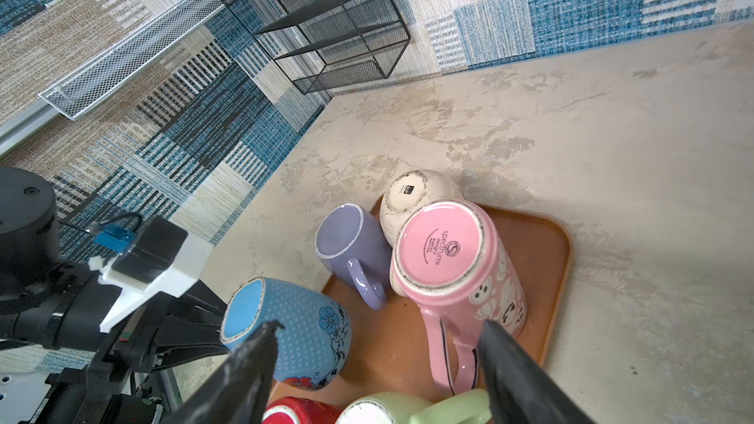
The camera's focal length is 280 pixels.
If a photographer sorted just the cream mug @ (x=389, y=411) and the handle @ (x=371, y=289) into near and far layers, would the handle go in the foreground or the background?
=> the background
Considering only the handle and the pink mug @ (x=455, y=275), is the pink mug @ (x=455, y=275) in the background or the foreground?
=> the foreground
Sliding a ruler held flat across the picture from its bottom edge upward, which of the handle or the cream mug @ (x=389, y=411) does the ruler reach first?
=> the cream mug
